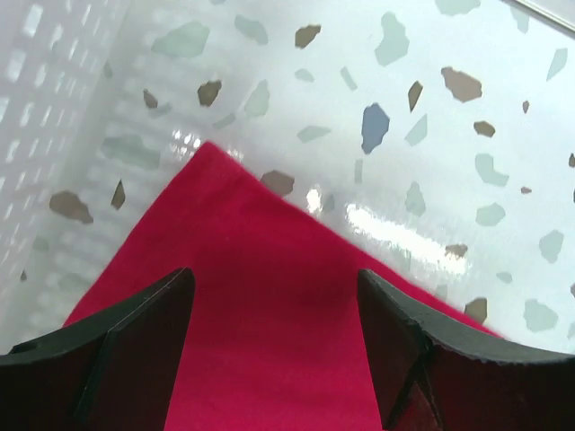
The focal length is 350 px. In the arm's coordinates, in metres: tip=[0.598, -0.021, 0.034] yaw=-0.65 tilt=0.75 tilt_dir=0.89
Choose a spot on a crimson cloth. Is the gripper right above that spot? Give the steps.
Crimson cloth: pixel (274, 359)
Going straight down, the gripper lands at: (274, 269)
Offset right in the picture ≈ 0.000 m
Offset up in the picture ≈ -0.044 m
Picture right, in the arm's axes = (cos(yaw), sin(yaw)) = (cos(-0.65), sin(-0.65)) = (0.796, -0.605)
Picture up, in the arm's axes = (-sin(yaw), cos(yaw)) = (0.605, 0.796)
Move = offset right * picture right + offset up * picture up = 0.000 * (0.796, -0.605) + (-0.044) * (0.605, 0.796) = (-0.027, -0.035) m
New position = tip + move = (0.598, -0.021) + (-0.027, -0.035) = (0.571, -0.056) m
Length of the move = sqrt((-0.027)^2 + (-0.035)^2) = 0.044 m
Lined up (within 0.02 m)? 0.044 >= 0.02, so no
